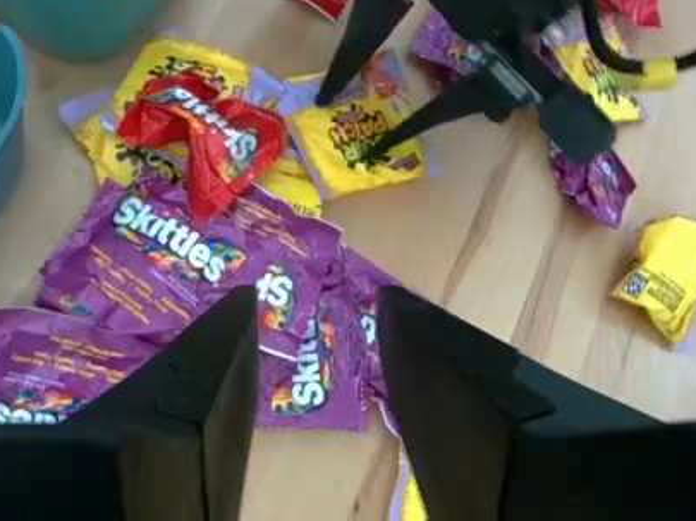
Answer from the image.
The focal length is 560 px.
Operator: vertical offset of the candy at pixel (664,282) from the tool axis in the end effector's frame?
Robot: Move 8.7cm down.
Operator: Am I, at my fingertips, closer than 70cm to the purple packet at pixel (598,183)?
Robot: yes
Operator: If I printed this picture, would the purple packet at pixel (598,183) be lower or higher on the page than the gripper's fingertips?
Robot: In the picture, the purple packet at pixel (598,183) appears higher than the gripper's fingertips.
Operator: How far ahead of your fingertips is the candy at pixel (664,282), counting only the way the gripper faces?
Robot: 18.7cm more.
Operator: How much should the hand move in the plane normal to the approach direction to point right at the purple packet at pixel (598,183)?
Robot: It's 18.7cm right and 3.9cm down.
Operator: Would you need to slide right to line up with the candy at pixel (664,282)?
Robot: yes
